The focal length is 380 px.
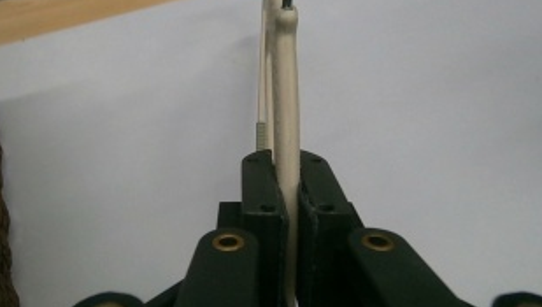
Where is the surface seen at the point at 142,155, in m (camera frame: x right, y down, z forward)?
(-0.088, 0.001, 0.255)

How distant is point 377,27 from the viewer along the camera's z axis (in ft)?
1.192

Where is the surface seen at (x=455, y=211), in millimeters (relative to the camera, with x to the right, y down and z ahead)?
(121, 38, 260)

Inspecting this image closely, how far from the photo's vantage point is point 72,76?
11.32 inches

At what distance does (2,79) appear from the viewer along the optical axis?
0.278 m

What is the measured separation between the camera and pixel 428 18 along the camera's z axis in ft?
1.246

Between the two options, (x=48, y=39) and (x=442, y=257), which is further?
(x=48, y=39)

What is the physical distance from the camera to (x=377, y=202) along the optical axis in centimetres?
25.6

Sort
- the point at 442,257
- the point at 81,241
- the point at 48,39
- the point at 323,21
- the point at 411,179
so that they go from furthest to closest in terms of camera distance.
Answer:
the point at 323,21, the point at 48,39, the point at 411,179, the point at 442,257, the point at 81,241

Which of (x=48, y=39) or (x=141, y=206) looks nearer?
(x=141, y=206)

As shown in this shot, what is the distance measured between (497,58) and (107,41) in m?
0.343

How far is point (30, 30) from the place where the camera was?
33.6 cm

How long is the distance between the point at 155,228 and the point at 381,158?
0.163 metres

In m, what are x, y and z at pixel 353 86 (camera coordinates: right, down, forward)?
(0.066, -0.054, 0.315)

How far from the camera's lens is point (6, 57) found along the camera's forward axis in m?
0.292

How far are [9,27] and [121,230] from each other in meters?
0.251

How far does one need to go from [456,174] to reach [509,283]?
0.250 feet

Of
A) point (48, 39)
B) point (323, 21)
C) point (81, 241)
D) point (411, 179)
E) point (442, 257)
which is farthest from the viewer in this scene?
point (323, 21)

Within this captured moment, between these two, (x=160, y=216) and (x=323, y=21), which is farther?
(x=323, y=21)

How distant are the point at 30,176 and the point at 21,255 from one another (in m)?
0.054

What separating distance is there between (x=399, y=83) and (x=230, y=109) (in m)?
0.143

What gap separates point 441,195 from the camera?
0.872 ft

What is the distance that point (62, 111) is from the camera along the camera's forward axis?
0.879 feet
